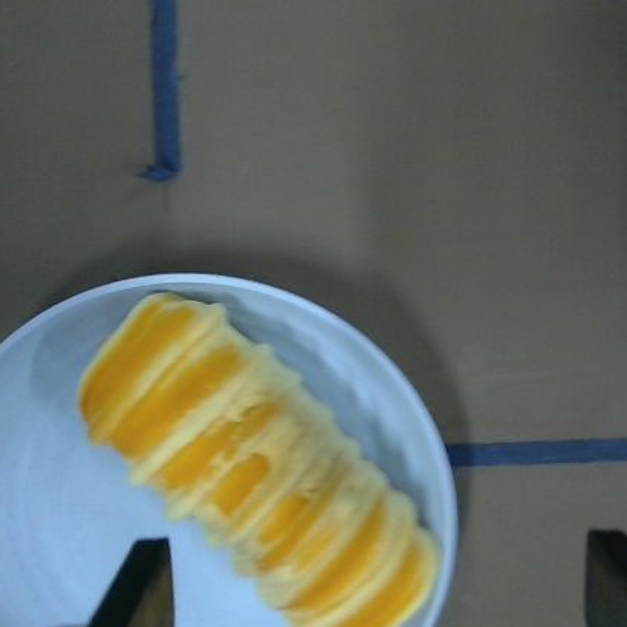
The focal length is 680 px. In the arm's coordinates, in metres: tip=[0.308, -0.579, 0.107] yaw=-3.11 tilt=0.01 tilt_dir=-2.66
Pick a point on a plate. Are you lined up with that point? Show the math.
Plate: at (35, 516)
Going straight down, the gripper lands at: (355, 433)
Offset right in the image ≈ -0.129 m
Offset up in the image ≈ -0.034 m
Image right, in the arm's axes = (cos(yaw), sin(yaw)) = (cos(-3.11), sin(-3.11)) = (-1.000, -0.032)
Image up, in the arm's axes = (-sin(yaw), cos(yaw)) = (0.032, -1.000)
Move = offset right × image right + offset up × image up = -0.129 × (-1.000, -0.032) + (-0.034) × (0.032, -1.000) = (0.128, 0.038) m
Goal = tip + move = (0.308, -0.579) + (0.128, 0.038) = (0.436, -0.541) m
Distance to move = √(0.128² + 0.038²) = 0.134 m
Lined up (within 0.02 m)? 0.134 ≥ 0.02, so no
